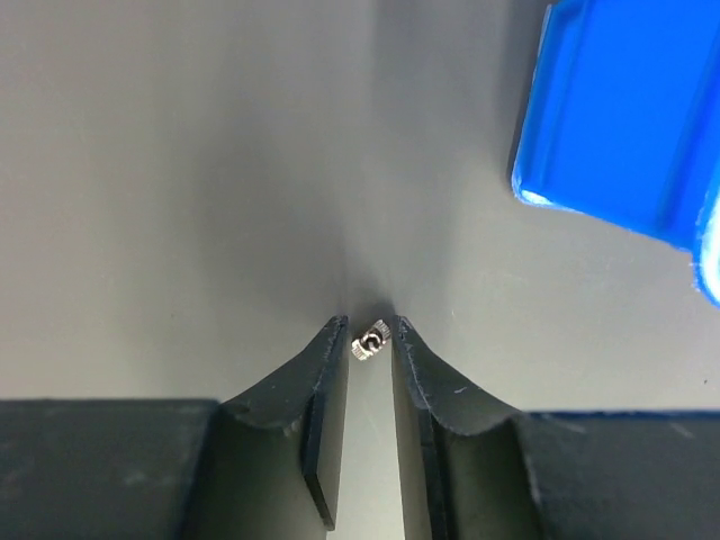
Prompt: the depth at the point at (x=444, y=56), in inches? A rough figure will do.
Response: 5

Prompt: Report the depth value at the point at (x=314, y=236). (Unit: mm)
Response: 141

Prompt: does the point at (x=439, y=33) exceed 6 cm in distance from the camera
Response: Yes

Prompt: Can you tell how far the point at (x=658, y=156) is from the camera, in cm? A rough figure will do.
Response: 8

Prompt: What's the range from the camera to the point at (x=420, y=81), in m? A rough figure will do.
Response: 0.13

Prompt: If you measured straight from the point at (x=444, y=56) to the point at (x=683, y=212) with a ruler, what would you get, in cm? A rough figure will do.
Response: 8

